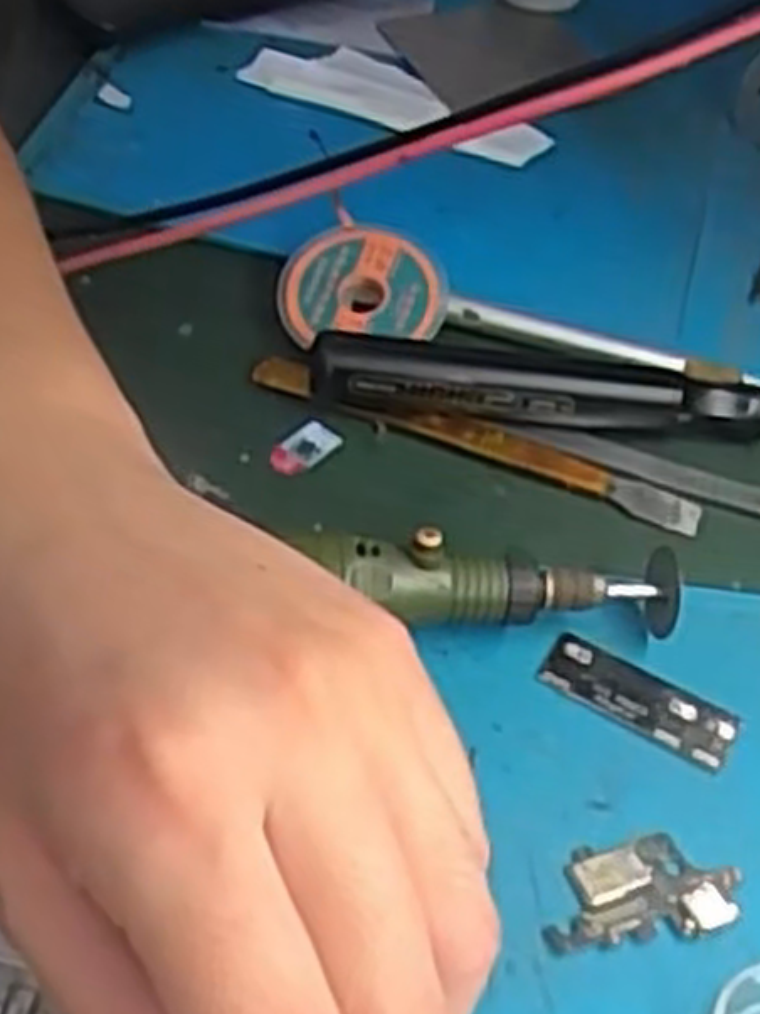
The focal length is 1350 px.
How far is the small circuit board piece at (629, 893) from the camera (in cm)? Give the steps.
Edge pixels: (542, 930), (739, 906)
Physical size ≈ 4.0 cm
Size in pixels = sqrt((739 - 542)^2 + (930 - 906)^2) = 198 px
Distance = focal length * physical size / size in pixels = 1350 * 4.0 / 198 = 27.3 cm
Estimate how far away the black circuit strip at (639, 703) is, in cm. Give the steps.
Edge pixels: (546, 656), (730, 749)
Physical size ≈ 4.6 cm
Size in pixels = sqrt((730 - 546)^2 + (749 - 656)^2) = 206 px
Distance = focal length * physical size / size in pixels = 1350 * 4.6 / 206 = 30.1 cm
